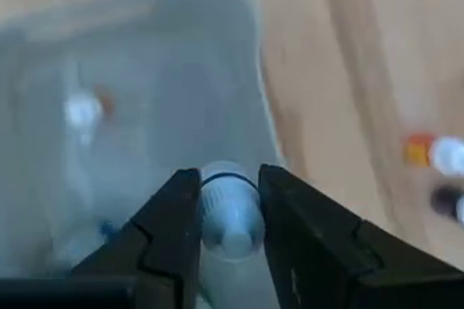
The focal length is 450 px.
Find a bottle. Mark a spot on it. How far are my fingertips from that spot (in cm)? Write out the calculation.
Where the fingertips would meet: pixel (226, 179), depth ≈ 11.0 cm
Bottle: pixel (445, 153), depth ≈ 22.8 cm
Ahead = object depth - fingertip depth = 22.8 - 11.0 = 11.8 cm
Right of the fingertips ≈ 12.5 cm
Down from the fingertips ≈ 0.7 cm
Distance = √(ahead² + right² + down²) = √(11.8² + 12.5² + 0.7²) = 17.2 cm
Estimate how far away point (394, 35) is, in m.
0.256
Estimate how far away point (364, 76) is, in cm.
25.6
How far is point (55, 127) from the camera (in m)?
0.254
